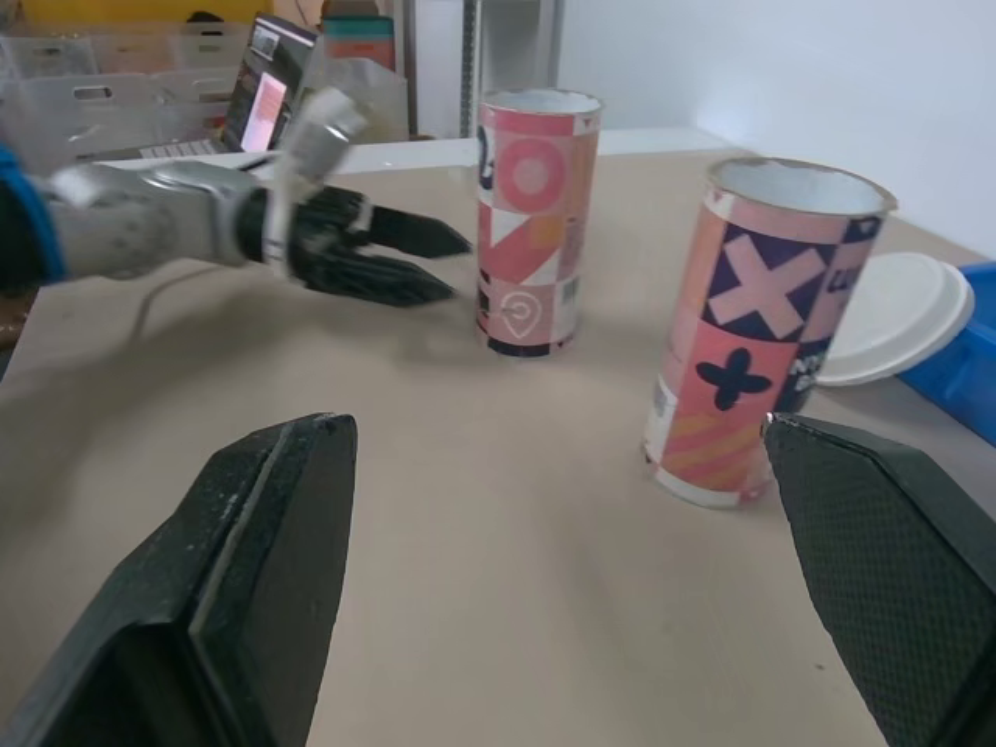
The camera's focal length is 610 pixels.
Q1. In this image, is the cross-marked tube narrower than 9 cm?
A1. yes

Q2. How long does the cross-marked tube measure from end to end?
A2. About 15.5 cm.

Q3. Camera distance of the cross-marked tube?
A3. It's 23.5 cm away.

